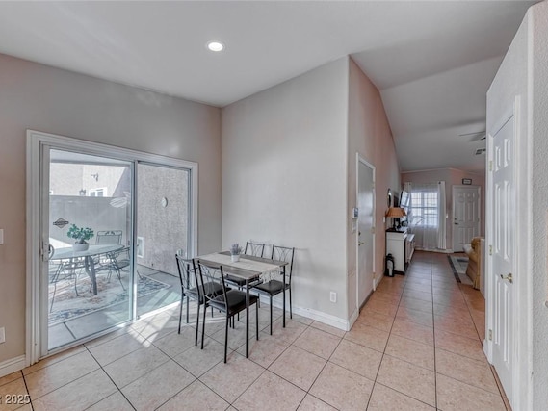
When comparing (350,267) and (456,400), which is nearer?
(456,400)

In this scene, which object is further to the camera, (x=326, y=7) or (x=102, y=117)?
(x=102, y=117)

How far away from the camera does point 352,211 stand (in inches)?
108

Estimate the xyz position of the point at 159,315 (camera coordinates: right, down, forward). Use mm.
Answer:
(-1475, 1423, 3109)

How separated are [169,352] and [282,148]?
2.60m

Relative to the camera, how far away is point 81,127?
8.39 ft

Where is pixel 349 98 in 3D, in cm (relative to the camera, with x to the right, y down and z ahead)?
(85, -120, 260)

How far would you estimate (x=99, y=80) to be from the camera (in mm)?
2705

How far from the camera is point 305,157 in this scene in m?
2.92

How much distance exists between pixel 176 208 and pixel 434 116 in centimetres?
492

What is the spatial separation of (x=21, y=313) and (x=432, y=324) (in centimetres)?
420

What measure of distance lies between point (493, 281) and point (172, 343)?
123 inches

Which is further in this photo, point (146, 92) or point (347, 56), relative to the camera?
point (146, 92)

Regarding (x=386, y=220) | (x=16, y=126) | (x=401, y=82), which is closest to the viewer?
(x=16, y=126)

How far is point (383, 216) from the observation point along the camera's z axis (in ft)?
15.2

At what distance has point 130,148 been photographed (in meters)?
2.94

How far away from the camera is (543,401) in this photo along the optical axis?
49.8 inches

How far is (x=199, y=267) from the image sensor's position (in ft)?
7.57

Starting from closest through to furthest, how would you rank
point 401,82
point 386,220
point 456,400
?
point 456,400 < point 401,82 < point 386,220

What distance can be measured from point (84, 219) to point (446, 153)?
25.2 feet

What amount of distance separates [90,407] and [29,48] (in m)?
2.98

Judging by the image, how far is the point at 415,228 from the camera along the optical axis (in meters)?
7.53

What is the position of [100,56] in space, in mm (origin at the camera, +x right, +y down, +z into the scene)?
(-1675, -1451, 2355)
